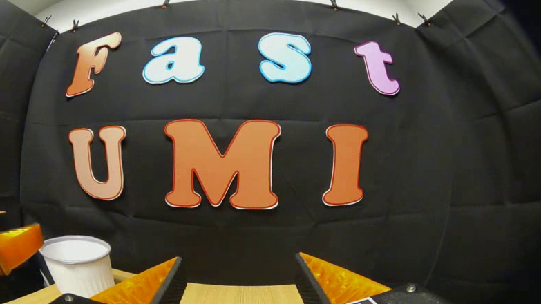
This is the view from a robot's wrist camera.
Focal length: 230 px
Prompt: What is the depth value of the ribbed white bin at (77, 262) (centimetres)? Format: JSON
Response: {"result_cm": 26}

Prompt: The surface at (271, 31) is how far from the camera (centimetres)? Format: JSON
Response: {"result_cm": 62}

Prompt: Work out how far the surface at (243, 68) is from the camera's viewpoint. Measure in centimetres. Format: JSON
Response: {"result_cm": 59}

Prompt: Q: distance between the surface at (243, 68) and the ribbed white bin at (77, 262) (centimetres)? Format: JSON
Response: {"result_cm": 70}

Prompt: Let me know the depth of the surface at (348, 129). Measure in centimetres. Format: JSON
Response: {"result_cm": 61}

